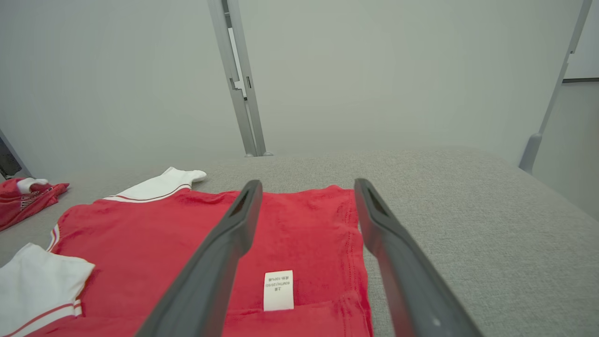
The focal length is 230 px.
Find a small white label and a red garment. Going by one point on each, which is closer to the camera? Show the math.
Small white label: at (277, 279), depth ≈ 21.2 cm
Red garment: at (138, 239), depth ≈ 30.1 cm
Depths: 21.2 < 30.1
Closer: small white label
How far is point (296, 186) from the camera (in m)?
0.378
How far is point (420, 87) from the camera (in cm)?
71.9
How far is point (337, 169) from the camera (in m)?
0.420
